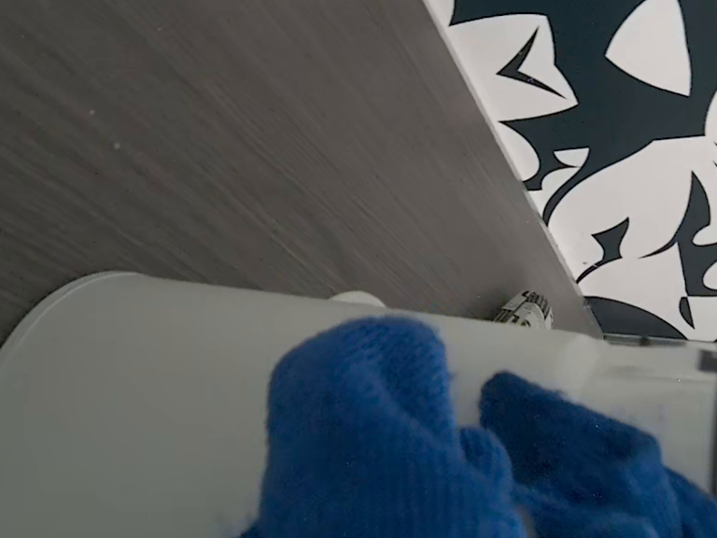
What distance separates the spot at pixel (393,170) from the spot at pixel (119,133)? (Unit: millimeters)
approx 204mm
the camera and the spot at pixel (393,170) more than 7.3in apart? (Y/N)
Y
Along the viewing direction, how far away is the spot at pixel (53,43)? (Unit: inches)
The spot at pixel (53,43) sits about 9.2in away.
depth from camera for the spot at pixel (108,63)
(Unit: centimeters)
It's roughly 25.1cm from the lens.
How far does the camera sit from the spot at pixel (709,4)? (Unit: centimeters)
That's 41.2cm.
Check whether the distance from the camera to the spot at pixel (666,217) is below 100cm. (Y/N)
Y
